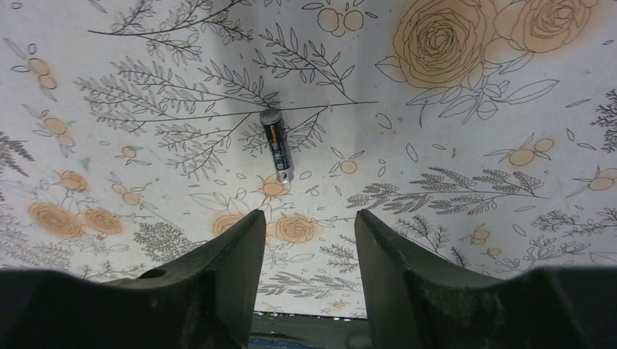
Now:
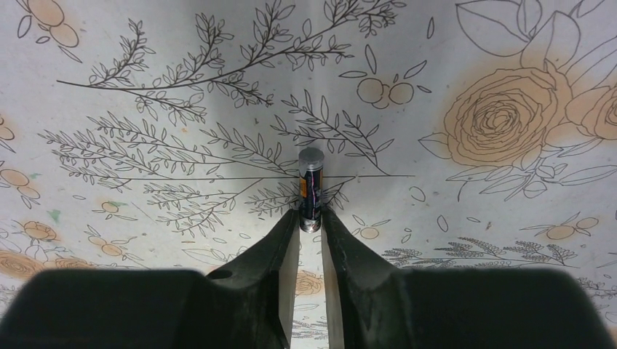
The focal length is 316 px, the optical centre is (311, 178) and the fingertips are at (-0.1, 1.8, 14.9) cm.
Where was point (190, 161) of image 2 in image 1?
[192, 100]
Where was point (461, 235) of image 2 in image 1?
[431, 165]
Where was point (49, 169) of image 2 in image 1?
[82, 115]
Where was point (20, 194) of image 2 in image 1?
[59, 143]
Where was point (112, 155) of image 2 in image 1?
[130, 98]
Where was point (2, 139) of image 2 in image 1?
[47, 89]
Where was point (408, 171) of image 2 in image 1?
[371, 97]
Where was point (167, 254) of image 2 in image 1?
[177, 201]
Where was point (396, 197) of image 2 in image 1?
[365, 125]
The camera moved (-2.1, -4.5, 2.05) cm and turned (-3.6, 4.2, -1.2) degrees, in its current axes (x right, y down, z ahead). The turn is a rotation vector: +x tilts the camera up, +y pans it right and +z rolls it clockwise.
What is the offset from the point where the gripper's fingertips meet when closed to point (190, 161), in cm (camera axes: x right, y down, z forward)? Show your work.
Same point in image 1: (192, 100)
Lens distortion: small
Corrected for the turn = (192, 100) rotated by (3.6, -4.2, 1.2) degrees = (164, 73)
Shift in y = 73 − 161 = -88 px
Pixels from centre = 73 − 178 = -105 px
Depth = (focal length × move down − pixels from centre × move ahead) ÷ shift = (316 × (-4.5) − (-105) × 2.05) ÷ (-88) = (-1422 − (-215.25)) ÷ (-88) = -1206.75 ÷ (-88) = 13.7 cm
Right of the camera = (x − centre x) × depth ÷ focal length = (190 − 311) × 13.7 ÷ 316 = -5.2 cm
Down from the camera = (y − centre y) × depth ÷ focal length = (161 − 178) × 13.7 ÷ 316 = -0.7 cm
From the fingertips = (right, down, depth) − fingertips = (-5.2, -0.7, 13.7) − (-0.1, 1.8, 14.9) = (-5.1, -2.5, -1.2) cm
Between the fingers? no
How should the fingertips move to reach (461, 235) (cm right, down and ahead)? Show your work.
Same point in image 1: (431, 165)
Lens distortion: small
Corrected for the turn = (431, 165) rotated by (3.6, -4.2, 1.2) degrees = (406, 148)
Shift in y = 148 − 235 = -87 px
Pixels from centre = 148 − 178 = -30 px
Depth = (focal length × move down − pixels from centre × move ahead) ÷ shift = (316 × (-4.5) − (-30) × 2.05) ÷ (-87) = (-1422 − (-61.5)) ÷ (-87) = -1360.5 ÷ (-87) = 15.6 cm
Right of the camera = (x − centre x) × depth ÷ focal length = (461 − 311) × 15.6 ÷ 316 = 7.4 cm
Down from the camera = (y − centre y) × depth ÷ focal length = (235 − 178) × 15.6 ÷ 316 = 2.8 cm
From the fingertips = (right, down, depth) − fingertips = (7.4, 2.8, 15.6) − (-0.1, 1.8, 14.9) = (7.5, 1.0, 0.7) cm
Between the fingers? no
